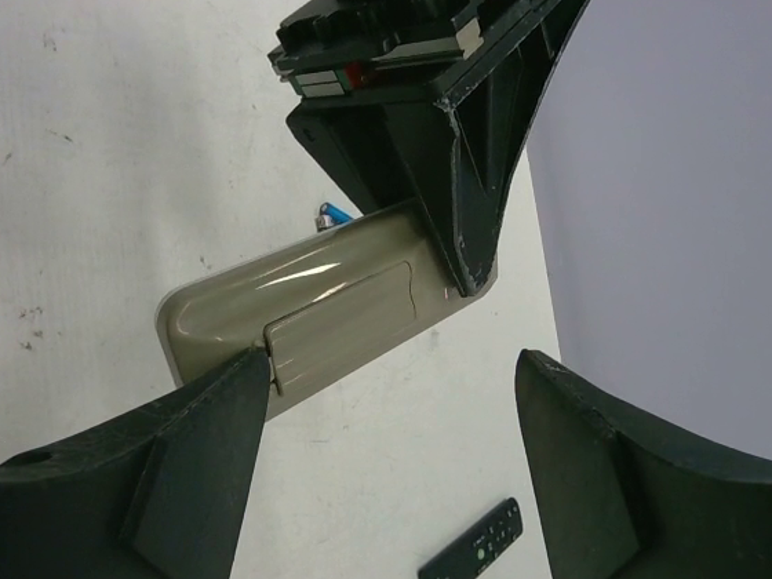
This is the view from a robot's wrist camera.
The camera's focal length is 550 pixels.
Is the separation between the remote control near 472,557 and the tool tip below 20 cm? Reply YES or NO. NO
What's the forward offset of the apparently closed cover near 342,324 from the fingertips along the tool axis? About 1.6 cm, forward only.
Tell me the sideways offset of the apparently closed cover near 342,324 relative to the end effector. 1.5 cm left, roughly.
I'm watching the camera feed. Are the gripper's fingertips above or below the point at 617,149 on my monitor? In the photo, the gripper's fingertips are below the point at 617,149.
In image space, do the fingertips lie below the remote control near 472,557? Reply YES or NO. NO.
